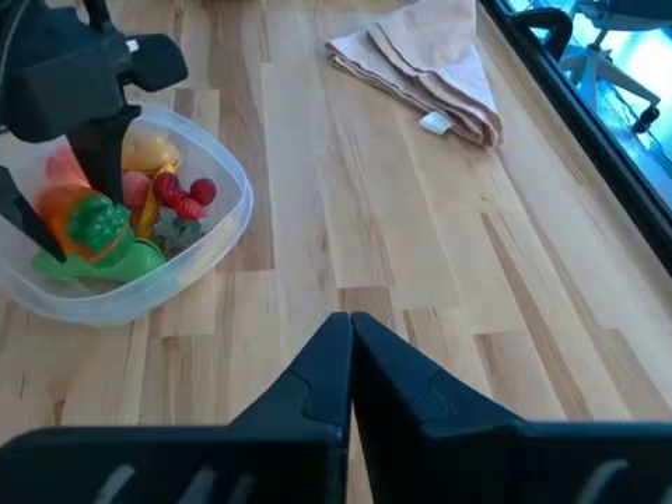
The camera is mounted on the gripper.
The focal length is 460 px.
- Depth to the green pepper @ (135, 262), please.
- Depth: 29.0 centimeters.
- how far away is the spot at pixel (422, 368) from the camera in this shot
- Roughly 7.7 centimeters.
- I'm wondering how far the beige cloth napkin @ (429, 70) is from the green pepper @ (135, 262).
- It's about 35.9 centimeters.
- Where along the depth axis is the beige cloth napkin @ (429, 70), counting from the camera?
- Estimated at 48.6 centimeters.
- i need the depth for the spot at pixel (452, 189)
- About 40.6 centimeters.
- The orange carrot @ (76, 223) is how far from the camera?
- I'd estimate 26.6 centimeters.
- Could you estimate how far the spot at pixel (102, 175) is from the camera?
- Around 26.0 centimeters.
